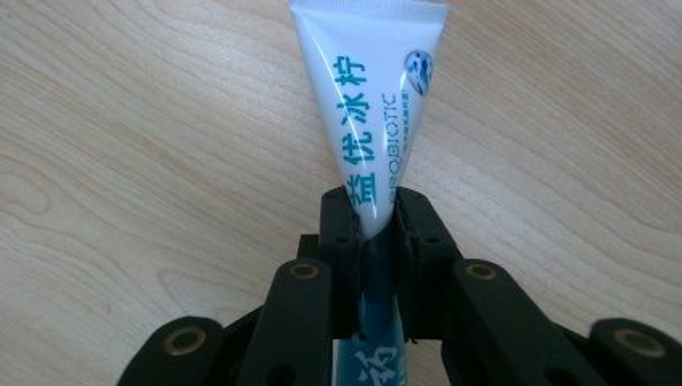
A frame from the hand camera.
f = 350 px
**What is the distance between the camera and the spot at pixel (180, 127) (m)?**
0.143 m.

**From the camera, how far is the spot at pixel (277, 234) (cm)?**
14.4 cm.

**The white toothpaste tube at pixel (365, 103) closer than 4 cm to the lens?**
No.

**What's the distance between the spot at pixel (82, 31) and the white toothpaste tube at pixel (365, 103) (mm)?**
133 mm.

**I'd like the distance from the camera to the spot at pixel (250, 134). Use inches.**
5.6 in.

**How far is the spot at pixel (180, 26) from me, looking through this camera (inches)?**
5.6 in.

